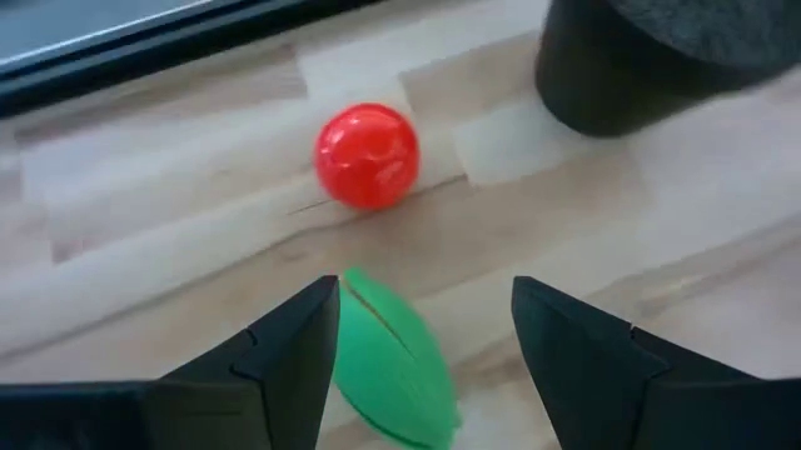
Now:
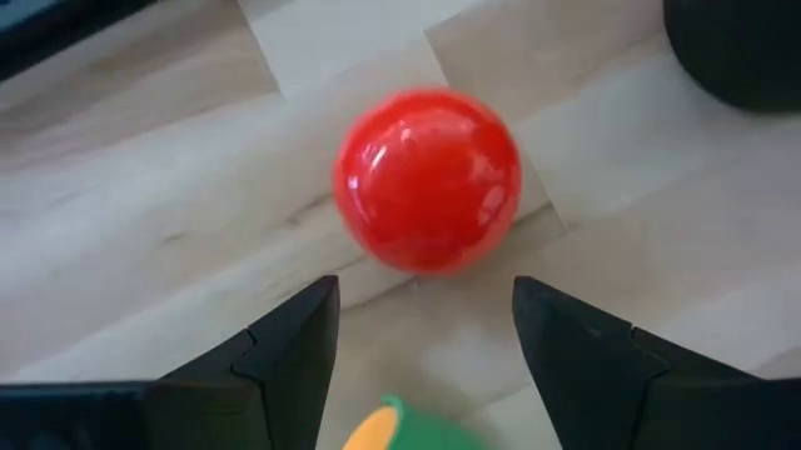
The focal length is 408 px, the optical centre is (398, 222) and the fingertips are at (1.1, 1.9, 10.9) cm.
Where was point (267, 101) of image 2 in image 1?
[298, 101]
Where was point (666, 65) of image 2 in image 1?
[535, 103]
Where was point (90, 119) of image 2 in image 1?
[190, 101]
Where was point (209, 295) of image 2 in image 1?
[242, 210]
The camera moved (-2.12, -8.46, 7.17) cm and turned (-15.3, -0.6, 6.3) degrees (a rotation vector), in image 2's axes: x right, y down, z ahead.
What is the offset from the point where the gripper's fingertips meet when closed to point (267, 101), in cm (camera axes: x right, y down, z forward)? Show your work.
Same point in image 1: (298, 101)
Lens distortion: small
Without the rotation = (298, 101) rotated by (15.3, 0.6, -6.3) degrees = (270, -17)
Disparity in y = -17 - 101 = -118 px
Pixels from centre = -17 - 222 = -239 px
Depth = (focal length * move down - pixels from centre * move ahead) / disparity = (408 * (-8.46) - (-239) * 7.17) / (-118) = (-3451.68 - (-1713.63)) / (-118) = -1738.05 / (-118) = 14.7 cm
Right of the camera = (x - centre x) * depth / focal length = (267 - 398) * 14.7 / 408 = -4.7 cm
Down from the camera = (y - centre y) * depth / focal length = (101 - 222) * 14.7 / 408 = -4.4 cm
Offset = (right, down, depth) - fingertips = (-4.7, -4.4, 14.7) - (1.1, 1.9, 10.9) = (-5.8, -6.3, 3.8) cm
Between the fingers? no
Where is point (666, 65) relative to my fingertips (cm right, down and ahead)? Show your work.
Same point in image 1: (535, 103)
Lens distortion: small
Without the rotation = (535, 103) rotated by (15.3, 0.6, -6.3) degrees = (536, -47)
Disparity in x = 536 - 666 = -130 px
Pixels from centre = 536 - 398 = 138 px
Depth = (focal length * move right - pixels from centre * move ahead) / disparity = (408 * (-2.12) - 138 * 7.17) / (-130) = (-864.96 - 989.46) / (-130) = -1854.42 / (-130) = 14.3 cm
Right of the camera ~ 9.6 cm
Down from the camera ~ -5.5 cm
Offset = (right, down, depth) - fingertips = (9.6, -5.5, 14.3) - (1.1, 1.9, 10.9) = (8.5, -7.4, 3.4) cm
Between the fingers? no
